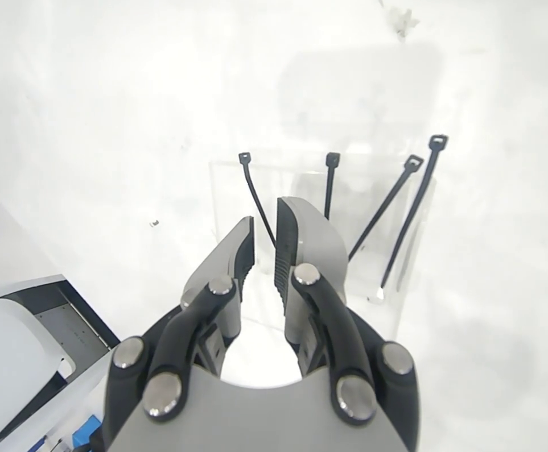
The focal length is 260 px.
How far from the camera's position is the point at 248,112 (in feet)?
0.475

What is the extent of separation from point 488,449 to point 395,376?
0.176 metres

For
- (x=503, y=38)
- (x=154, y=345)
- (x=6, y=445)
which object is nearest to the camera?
(x=154, y=345)

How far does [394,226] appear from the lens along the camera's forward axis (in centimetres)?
13.8

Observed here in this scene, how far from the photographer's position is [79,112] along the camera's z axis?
0.198 m

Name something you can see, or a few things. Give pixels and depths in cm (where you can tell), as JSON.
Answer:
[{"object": "clear plastic holder", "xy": [389, 307]}, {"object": "small white scrap", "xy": [402, 20], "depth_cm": 10.5}]

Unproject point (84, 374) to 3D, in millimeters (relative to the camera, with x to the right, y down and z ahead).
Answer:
(-316, 246, 416)

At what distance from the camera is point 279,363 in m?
0.218

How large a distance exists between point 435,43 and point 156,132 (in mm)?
168

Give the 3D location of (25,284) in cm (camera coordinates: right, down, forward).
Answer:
(-44.5, 10.4, 43.6)

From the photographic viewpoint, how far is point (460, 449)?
0.584 ft

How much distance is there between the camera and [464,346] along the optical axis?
5.89 inches

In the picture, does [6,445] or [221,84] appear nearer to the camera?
[221,84]

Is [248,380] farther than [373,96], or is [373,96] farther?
[248,380]

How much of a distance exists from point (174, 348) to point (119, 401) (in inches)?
0.61

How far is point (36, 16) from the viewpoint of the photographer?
0.177 metres

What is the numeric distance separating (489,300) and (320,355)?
11.4cm

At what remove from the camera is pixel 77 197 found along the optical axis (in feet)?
0.806
